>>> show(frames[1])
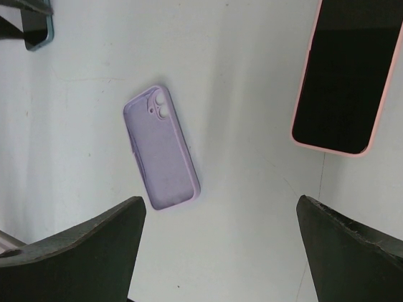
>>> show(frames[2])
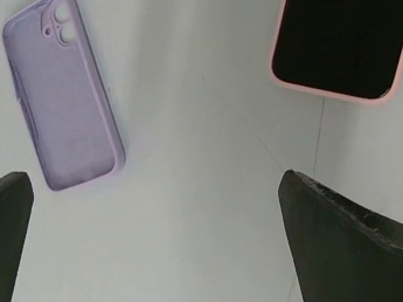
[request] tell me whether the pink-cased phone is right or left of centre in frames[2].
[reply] Right
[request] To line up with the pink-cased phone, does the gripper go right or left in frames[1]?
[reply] Right
